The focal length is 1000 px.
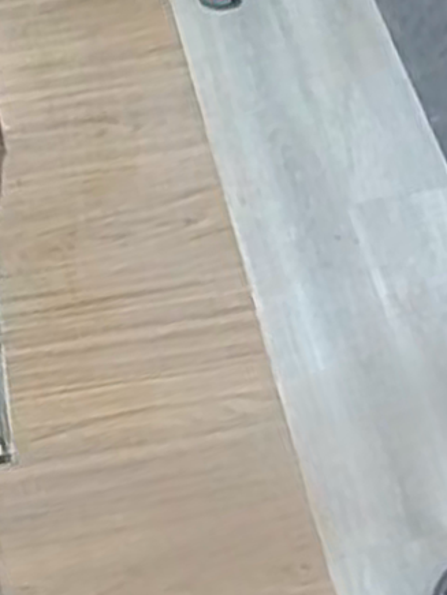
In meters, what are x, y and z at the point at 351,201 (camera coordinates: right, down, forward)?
(0.165, -0.125, 1.299)

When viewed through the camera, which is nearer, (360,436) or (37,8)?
(360,436)

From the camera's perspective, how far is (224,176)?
1.323m

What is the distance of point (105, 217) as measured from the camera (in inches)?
50.85

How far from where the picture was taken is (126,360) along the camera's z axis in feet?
3.907

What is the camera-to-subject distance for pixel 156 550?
106.4cm

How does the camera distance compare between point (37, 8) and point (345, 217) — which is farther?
point (37, 8)

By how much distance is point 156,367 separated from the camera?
3.888ft

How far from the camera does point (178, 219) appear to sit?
50.87 inches

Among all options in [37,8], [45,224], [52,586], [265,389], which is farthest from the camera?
[37,8]

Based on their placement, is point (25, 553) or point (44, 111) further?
point (44, 111)

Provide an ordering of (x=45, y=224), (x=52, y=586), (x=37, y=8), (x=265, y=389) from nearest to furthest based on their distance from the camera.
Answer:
(x=52, y=586) < (x=265, y=389) < (x=45, y=224) < (x=37, y=8)

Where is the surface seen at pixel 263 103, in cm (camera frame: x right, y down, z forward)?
(5.5, -27.2, 139.3)

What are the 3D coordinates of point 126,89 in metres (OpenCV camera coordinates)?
(-0.139, -0.297, 1.408)

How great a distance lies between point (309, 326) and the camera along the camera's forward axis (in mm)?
1210

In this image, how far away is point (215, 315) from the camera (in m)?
1.219

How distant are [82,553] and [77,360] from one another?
23.6cm

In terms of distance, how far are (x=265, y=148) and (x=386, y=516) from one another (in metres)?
0.524

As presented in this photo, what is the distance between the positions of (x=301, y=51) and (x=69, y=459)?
2.274ft

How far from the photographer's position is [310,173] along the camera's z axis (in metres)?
1.324

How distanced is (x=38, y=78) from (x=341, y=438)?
26.69 inches

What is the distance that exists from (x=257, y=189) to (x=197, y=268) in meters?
0.144

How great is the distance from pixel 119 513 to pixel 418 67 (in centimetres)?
76.7
